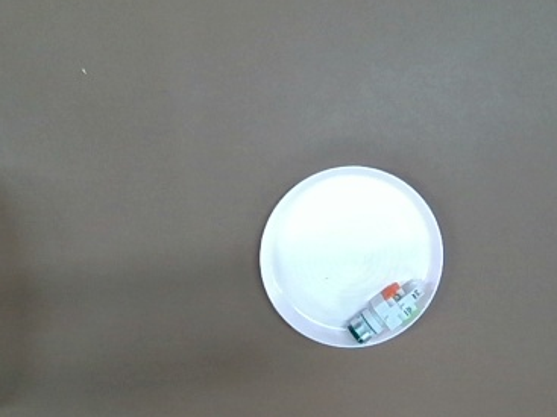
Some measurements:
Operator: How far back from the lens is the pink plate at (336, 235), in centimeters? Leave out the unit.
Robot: 60.1
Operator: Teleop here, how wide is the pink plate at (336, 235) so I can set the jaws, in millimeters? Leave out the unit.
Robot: 185
